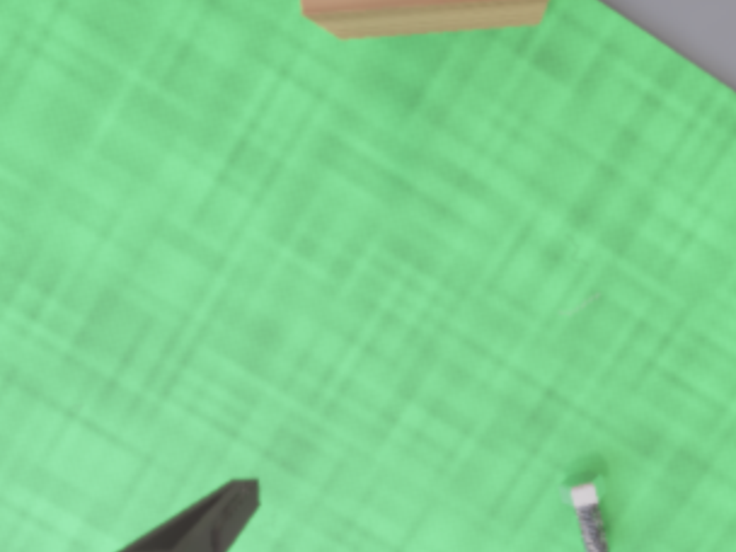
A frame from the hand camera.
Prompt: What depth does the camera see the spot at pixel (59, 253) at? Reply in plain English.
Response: Estimated at 0.234 metres.

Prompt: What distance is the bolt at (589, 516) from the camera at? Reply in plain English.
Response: 0.219 metres or so.

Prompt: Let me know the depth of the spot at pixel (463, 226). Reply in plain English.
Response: Looks like 0.220 metres.

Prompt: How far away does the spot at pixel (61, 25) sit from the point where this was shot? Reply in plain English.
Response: Looks like 0.226 metres.

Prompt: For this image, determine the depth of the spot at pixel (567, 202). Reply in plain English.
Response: Somewhere near 0.216 metres.

